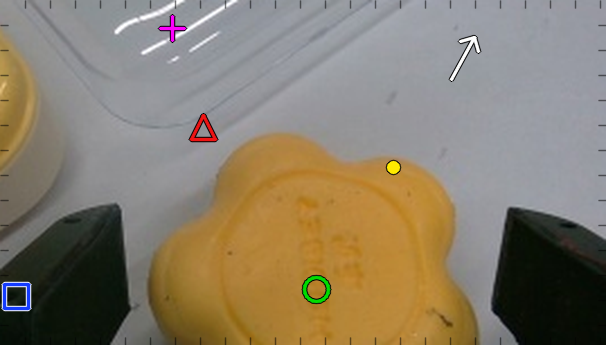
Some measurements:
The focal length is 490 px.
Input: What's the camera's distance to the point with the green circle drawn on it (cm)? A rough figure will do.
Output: 9 centimetres.
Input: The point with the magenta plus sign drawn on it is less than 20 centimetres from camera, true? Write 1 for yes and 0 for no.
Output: 1
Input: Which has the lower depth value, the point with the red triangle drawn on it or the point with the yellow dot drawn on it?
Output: The point with the yellow dot drawn on it.
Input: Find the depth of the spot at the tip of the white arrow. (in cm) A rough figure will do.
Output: 16 centimetres.
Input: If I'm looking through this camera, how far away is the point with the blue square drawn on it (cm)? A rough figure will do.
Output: 6 centimetres.
